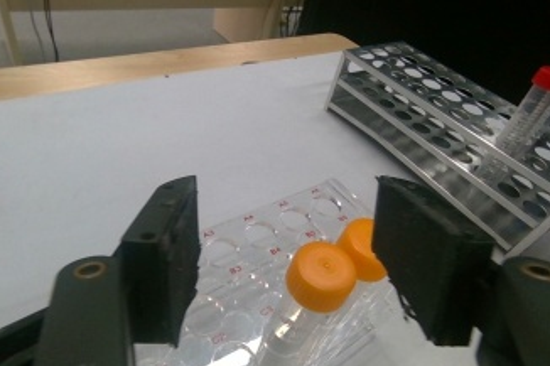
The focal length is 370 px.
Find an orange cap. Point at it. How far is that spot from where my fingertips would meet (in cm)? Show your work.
Where the fingertips would meet: at (282, 205), depth ≈ 11.2 cm
Orange cap: at (319, 279), depth ≈ 11.1 cm
Forward = object depth − fingertip depth = 11.1 − 11.2 = -0.1 cm
Right of the fingertips ≈ 1.1 cm
Down from the fingertips ≈ 2.2 cm
Distance = √(forward² + right² + down²) = √((-0.1)² + 1.1² + 2.2²) = 2.5 cm
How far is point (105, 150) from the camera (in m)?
0.32
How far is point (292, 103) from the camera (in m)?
0.43
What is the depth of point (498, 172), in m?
0.30
